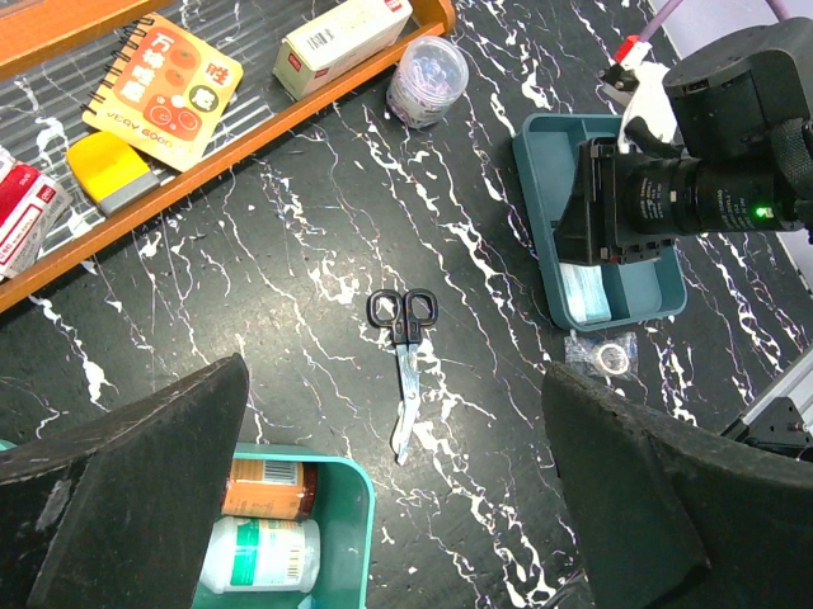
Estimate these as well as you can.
- How far must I push the gripper forward so the fingertips line up with the white box at column 353, row 31 (cm)?
- 33.6 cm
- In this wrist-cam shot, is the white bottle at column 255, row 555 on the left or the right side of the fingers?
- left
- Give the along-axis distance from the fingertip plane to the orange notebook at column 161, row 98. In cm, please.
- 27.6 cm
- Exercise: find the lateral displacement from the fingertips to the orange notebook at column 161, row 98. In cm, please.
- 17.7 cm left
- Which way is the white box at column 353, row 31, left or right of the gripper jaws?
- left
- I want to know how far the white bottle at column 255, row 555 is from the camera. In cm, please.
- 31.3 cm
